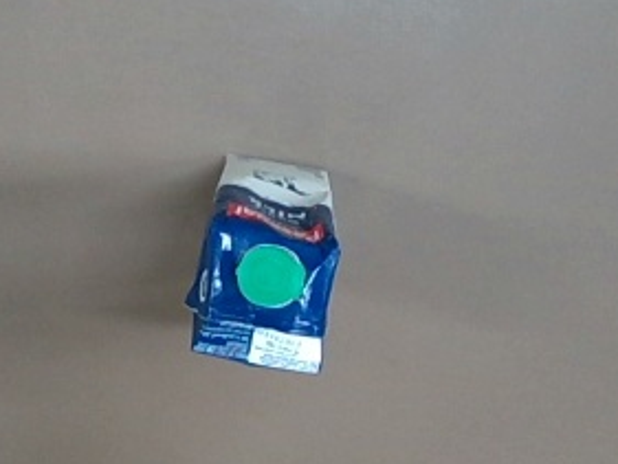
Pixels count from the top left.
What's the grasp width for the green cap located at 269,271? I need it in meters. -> Roughly 0.035 m.
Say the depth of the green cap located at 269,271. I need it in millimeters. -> Roughly 437 mm.
